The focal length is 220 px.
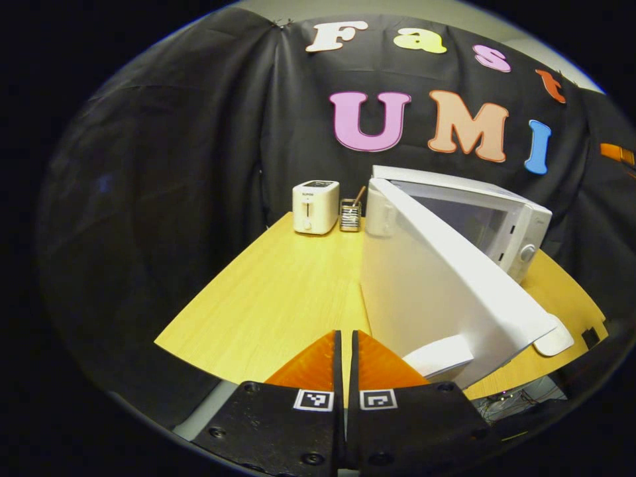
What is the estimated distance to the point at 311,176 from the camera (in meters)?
0.847

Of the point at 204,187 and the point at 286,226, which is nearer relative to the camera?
the point at 204,187

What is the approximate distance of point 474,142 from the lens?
22.02 inches

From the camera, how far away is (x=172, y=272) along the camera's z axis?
51.4 centimetres

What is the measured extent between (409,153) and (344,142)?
0.255 metres

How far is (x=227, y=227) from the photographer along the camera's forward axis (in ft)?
2.541

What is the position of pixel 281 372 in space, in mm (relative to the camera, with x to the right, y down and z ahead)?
(-21, 75, 85)

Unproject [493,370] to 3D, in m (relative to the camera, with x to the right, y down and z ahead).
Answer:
(0.080, 0.071, 0.054)

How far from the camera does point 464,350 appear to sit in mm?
78

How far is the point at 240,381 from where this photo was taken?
0.698 ft

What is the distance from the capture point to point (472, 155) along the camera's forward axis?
0.588m

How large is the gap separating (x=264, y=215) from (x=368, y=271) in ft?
2.352

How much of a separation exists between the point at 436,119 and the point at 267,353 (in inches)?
35.93

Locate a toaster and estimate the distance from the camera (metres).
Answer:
(315, 207), 0.624 metres

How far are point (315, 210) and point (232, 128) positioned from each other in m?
0.487

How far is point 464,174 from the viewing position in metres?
0.637

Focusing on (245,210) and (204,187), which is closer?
(204,187)
